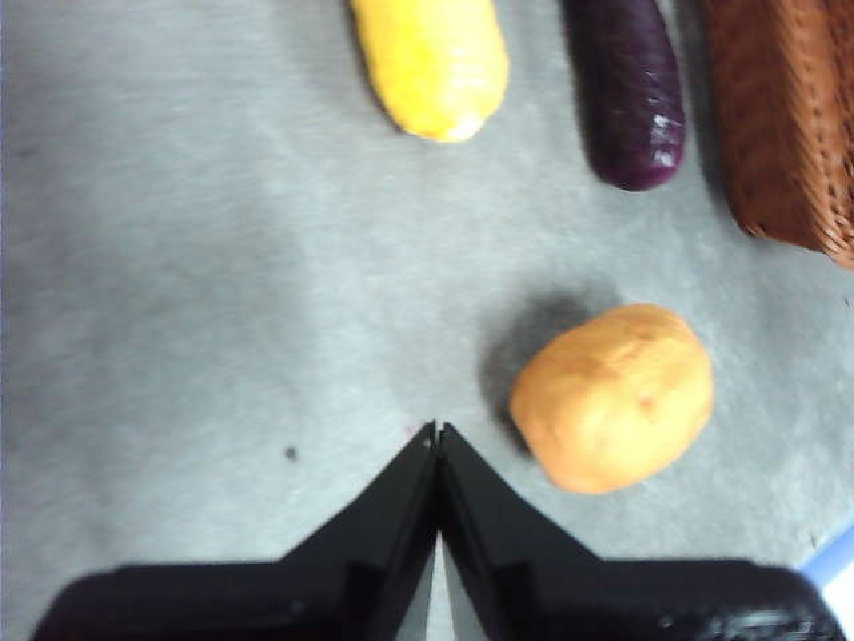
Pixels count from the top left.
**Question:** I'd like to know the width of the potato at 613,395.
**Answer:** About 7.8cm.

